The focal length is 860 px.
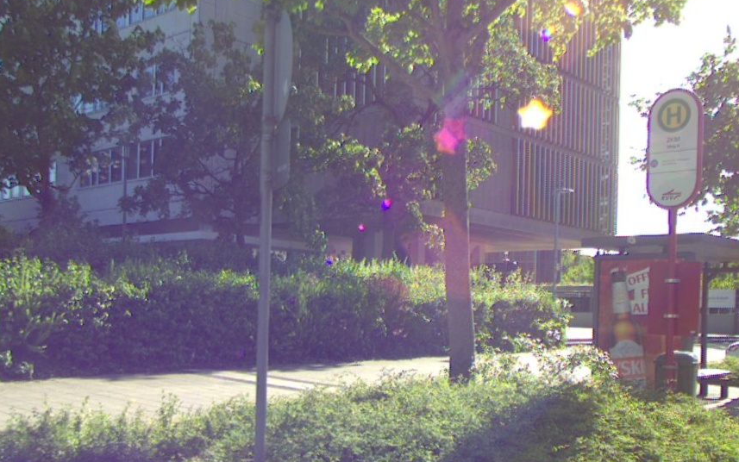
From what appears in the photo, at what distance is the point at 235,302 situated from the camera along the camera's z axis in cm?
1608

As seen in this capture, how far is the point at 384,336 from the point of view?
19807 millimetres

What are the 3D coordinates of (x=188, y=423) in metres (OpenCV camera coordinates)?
(-1.37, 1.40, 6.25)

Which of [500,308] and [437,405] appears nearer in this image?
[437,405]

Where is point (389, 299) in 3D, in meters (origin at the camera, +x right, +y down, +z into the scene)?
(0.42, 1.53, 19.94)

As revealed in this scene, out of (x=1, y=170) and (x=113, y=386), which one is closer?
(x=113, y=386)

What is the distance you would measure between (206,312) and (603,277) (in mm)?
7038

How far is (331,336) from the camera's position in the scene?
18.1m

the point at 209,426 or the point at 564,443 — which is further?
the point at 564,443

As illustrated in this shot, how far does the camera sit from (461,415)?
577cm

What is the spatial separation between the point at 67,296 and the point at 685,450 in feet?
32.3

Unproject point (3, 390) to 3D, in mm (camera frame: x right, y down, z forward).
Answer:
(-4839, 2006, 10712)

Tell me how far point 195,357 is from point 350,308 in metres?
4.36

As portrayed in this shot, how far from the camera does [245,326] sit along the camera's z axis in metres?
16.1

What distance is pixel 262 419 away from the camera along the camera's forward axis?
223 inches

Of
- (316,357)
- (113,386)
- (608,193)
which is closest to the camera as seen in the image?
(113,386)

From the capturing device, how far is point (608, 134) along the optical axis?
49.0 meters

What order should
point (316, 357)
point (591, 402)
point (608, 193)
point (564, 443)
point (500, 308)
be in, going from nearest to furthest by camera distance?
point (564, 443) → point (591, 402) → point (316, 357) → point (500, 308) → point (608, 193)

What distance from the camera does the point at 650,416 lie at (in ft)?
22.6

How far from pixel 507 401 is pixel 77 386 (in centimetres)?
738

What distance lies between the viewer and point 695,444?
6.83 meters

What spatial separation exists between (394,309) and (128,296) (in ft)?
25.0

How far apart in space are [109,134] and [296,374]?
8.12 metres
